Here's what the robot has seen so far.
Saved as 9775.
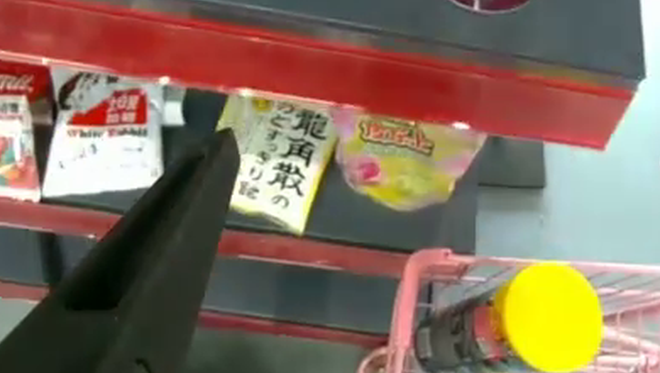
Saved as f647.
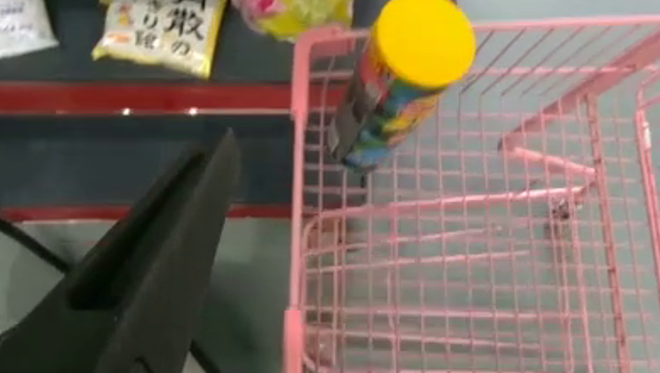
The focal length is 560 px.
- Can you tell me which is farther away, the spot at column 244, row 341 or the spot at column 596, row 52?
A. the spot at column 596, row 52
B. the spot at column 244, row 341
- A
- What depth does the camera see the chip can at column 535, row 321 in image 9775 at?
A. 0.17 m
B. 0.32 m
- B
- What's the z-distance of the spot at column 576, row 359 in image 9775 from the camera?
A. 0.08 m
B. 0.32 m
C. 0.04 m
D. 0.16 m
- B
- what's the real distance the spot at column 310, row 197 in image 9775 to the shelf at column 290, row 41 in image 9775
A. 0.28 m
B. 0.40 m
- B
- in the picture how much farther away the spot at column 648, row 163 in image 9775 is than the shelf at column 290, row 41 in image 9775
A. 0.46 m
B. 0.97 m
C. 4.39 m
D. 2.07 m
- B
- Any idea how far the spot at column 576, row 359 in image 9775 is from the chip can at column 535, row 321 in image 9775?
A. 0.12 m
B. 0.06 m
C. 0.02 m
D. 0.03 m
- D
